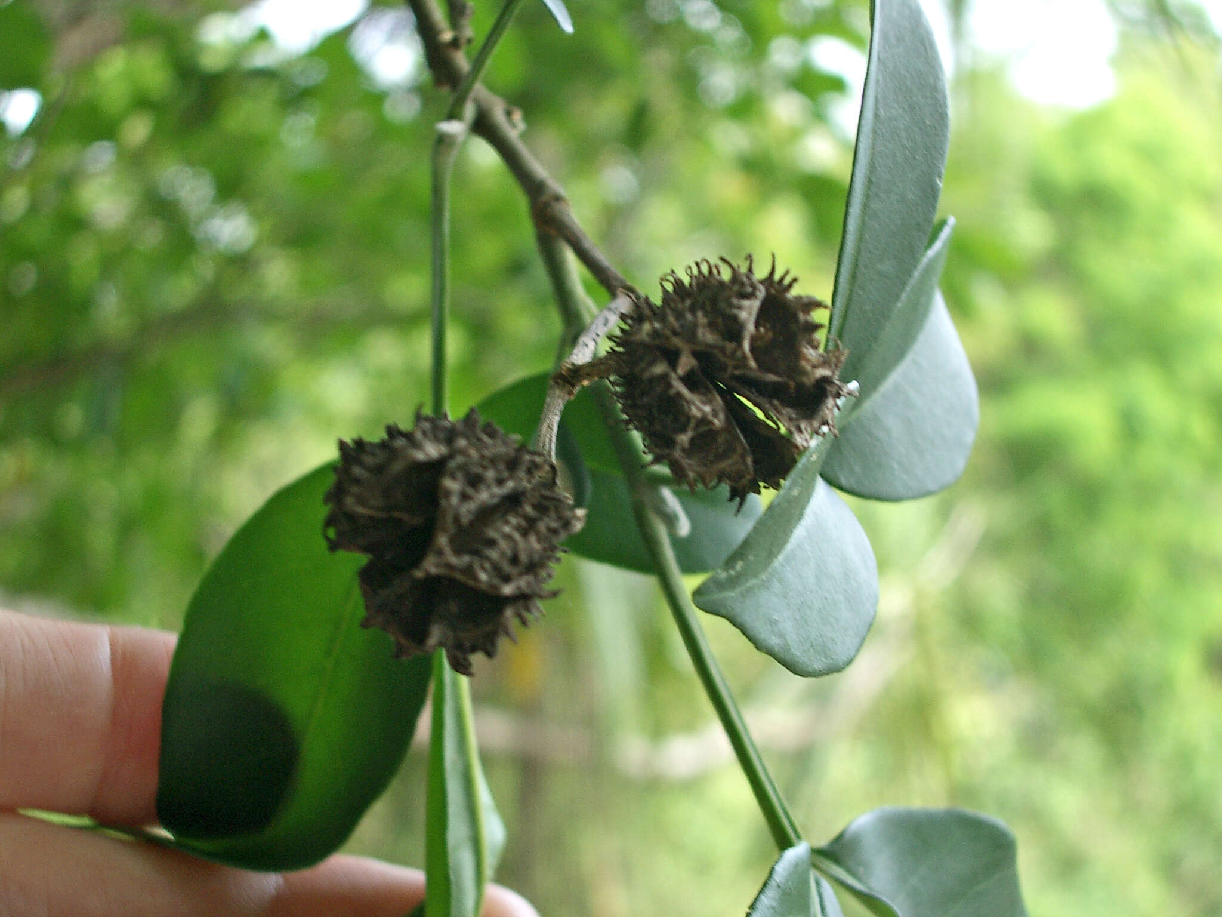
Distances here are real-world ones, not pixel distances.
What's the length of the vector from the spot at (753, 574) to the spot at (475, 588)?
2 cm

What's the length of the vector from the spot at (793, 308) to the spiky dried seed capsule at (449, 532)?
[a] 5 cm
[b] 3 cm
b

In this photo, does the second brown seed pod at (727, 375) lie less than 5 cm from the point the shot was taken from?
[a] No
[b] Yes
a

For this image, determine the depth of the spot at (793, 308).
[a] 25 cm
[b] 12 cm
b

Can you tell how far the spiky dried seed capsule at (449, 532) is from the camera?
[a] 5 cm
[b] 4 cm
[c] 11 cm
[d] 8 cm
c

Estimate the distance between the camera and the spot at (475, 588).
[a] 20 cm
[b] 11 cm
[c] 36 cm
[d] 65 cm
b

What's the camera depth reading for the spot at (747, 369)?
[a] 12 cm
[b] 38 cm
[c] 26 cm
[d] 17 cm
a

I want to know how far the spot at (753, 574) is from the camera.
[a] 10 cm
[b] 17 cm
a

